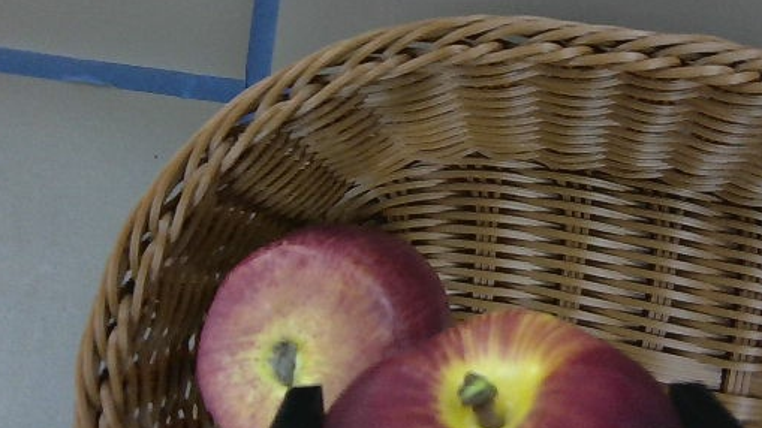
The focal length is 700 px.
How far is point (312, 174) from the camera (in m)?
0.236
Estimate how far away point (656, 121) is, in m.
0.221
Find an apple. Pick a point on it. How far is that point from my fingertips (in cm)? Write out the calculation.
Where the fingertips would meet: pixel (495, 412), depth ≈ 16.0 cm
Apple: pixel (331, 298), depth ≈ 19.4 cm
Ahead = object depth - fingertip depth = 19.4 - 16.0 = 3.4 cm
Right of the fingertips ≈ -4.3 cm
Down from the fingertips ≈ -2.0 cm
Total distance = sqrt(ahead^2 + right^2 + down^2) = sqrt(3.4^2 + (-4.3)^2 + (-2.0)^2) = 5.8 cm
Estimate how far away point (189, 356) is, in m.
0.232
